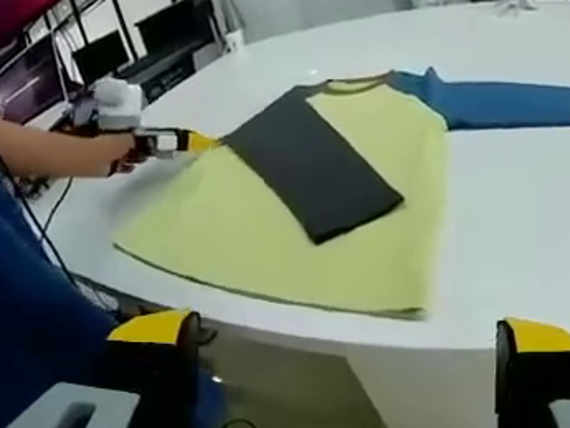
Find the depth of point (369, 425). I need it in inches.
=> I'd say 32.1in.
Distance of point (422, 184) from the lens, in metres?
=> I'd estimate 0.307m.
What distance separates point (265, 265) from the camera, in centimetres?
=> Point (265, 265) sits about 30.0cm away.
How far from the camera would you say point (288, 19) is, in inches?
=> Looks like 100.3in.
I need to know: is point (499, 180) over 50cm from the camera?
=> No
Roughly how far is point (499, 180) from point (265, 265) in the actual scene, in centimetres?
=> 22.4cm
